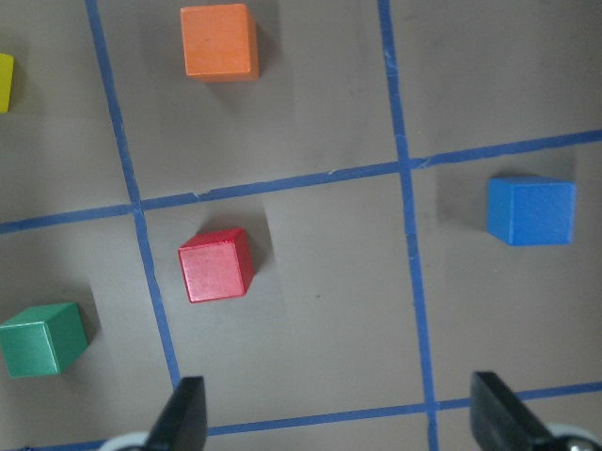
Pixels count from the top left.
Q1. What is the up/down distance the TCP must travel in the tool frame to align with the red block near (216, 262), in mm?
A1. Up: 5mm

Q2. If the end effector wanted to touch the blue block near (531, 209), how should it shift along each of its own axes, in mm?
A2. Right: 165mm / up: 50mm / forward: 187mm

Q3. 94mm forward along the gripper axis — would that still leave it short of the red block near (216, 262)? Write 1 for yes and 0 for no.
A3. 1

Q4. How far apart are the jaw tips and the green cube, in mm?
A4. 323mm

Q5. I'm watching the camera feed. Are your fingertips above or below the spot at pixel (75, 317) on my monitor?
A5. Below

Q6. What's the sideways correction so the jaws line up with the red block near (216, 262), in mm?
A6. Left: 83mm

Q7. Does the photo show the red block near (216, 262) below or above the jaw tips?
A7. Above

